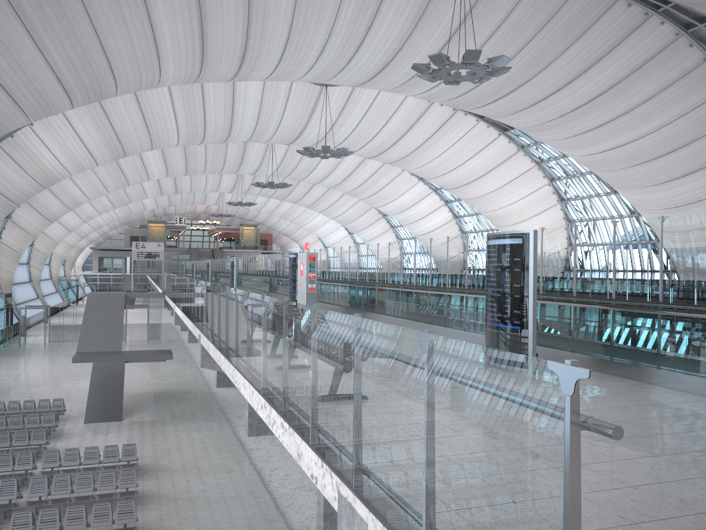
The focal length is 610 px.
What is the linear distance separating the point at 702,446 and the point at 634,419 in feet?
2.73

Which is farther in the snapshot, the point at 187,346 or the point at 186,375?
the point at 187,346

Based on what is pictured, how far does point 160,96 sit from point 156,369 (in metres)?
18.0

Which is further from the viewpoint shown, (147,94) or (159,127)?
(159,127)

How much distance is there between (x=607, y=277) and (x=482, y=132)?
1580 inches

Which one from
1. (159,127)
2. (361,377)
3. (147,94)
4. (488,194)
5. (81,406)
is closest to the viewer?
(361,377)

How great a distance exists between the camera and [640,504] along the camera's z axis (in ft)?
11.6

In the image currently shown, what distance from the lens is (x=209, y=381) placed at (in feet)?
112

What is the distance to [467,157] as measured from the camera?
5103 centimetres

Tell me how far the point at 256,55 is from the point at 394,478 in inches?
1142

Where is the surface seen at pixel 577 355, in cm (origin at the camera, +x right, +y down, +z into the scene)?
(316, 128, 861)

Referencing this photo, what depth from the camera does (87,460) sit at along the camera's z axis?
18681mm

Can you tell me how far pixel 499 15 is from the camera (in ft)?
94.0

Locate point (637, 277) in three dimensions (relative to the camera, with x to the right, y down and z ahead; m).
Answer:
(4.51, 0.20, 9.70)

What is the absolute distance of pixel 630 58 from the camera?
1227 inches

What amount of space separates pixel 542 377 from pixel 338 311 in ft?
55.7

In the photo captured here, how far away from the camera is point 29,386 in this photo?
31743mm

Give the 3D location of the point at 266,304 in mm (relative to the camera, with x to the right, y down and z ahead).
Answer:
(-886, 406, 6261)

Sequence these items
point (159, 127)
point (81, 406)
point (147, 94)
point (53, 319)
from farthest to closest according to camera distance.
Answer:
point (53, 319), point (159, 127), point (147, 94), point (81, 406)

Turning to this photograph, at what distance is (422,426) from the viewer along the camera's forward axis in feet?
9.20

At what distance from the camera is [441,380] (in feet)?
8.64

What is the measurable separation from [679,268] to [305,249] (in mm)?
11622

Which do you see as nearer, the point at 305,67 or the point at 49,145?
the point at 305,67
